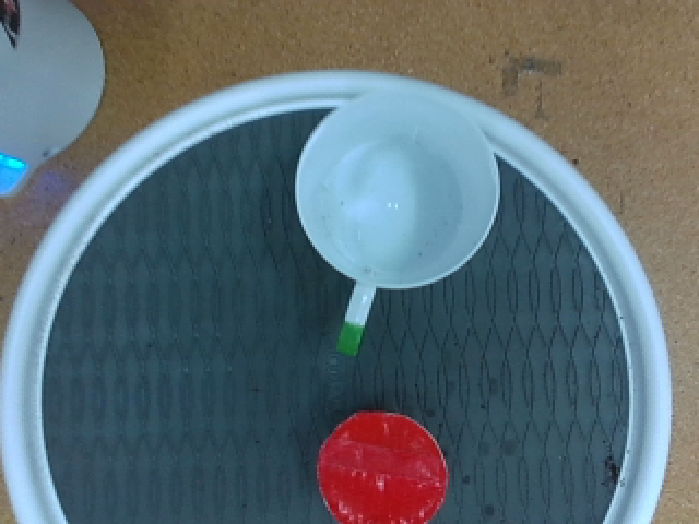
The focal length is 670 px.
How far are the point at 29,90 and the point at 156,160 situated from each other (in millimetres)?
178

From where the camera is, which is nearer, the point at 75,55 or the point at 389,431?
the point at 389,431

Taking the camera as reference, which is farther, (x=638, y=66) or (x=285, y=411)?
(x=638, y=66)

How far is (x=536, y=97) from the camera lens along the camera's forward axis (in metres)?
0.500

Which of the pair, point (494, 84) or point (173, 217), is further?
point (494, 84)

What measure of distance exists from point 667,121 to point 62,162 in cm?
44.9

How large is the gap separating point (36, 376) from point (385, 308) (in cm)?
16.5

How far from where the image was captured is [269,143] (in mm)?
322

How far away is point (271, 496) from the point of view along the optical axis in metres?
0.310

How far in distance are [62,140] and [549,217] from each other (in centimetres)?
36.0

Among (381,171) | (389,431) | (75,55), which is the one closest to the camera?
(389,431)

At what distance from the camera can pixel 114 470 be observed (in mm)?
311

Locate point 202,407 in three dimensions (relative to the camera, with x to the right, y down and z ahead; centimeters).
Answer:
(-7.4, 6.8, 31.4)

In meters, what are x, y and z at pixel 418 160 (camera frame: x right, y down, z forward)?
(0.027, -0.046, 0.306)

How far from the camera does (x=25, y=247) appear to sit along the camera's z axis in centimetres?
49.6

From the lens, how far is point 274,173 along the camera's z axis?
32.1 centimetres

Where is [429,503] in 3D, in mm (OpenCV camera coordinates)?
(27, 95, 264)

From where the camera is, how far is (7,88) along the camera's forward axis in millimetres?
415

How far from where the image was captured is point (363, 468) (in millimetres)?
264

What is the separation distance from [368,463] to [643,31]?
40.5cm

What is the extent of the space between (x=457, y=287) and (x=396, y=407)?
63 millimetres

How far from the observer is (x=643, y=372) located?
30.5 centimetres

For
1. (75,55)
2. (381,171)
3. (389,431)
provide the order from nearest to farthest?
(389,431)
(381,171)
(75,55)
